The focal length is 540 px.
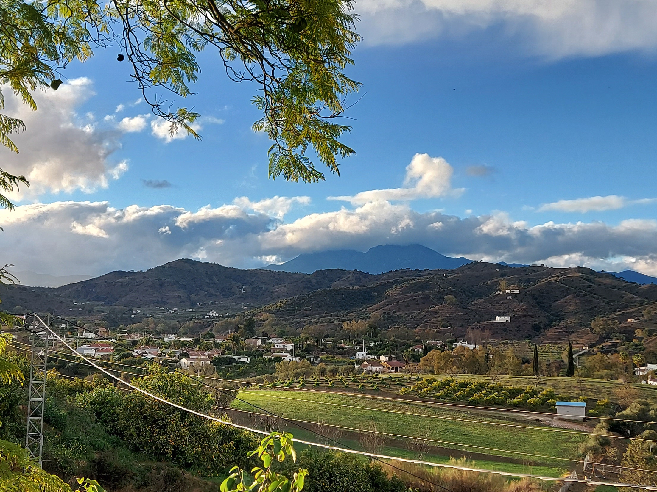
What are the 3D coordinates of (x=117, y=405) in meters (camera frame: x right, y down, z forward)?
(-7.80, 5.87, 20.54)

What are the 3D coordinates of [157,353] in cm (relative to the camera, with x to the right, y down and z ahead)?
(-1134, 710, 3657)

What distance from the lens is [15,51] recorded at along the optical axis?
12.7 ft

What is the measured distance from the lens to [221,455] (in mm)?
19735

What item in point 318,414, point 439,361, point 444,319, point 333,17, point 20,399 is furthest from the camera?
point 444,319

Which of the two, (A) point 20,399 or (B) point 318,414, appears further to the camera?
(B) point 318,414

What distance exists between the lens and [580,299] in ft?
241

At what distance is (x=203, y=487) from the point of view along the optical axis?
17.2 m

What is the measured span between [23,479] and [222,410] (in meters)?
21.9

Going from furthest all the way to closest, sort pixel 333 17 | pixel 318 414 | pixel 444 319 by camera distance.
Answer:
1. pixel 444 319
2. pixel 318 414
3. pixel 333 17

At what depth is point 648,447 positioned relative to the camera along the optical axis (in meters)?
26.7

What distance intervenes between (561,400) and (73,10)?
1504 inches

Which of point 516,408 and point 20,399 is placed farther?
point 516,408

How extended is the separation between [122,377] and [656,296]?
257 ft

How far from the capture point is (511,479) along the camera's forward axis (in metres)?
24.1

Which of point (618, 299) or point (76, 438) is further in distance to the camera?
point (618, 299)

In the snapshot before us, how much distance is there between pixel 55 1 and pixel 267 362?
48615mm

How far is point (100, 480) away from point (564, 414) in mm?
27981

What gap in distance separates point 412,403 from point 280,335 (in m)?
28.6

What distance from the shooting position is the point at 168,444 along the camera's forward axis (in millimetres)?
19603

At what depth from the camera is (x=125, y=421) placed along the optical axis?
20.1m

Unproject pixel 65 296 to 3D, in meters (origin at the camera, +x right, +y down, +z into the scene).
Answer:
(-30.77, 5.80, 64.18)

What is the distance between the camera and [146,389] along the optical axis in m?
20.8
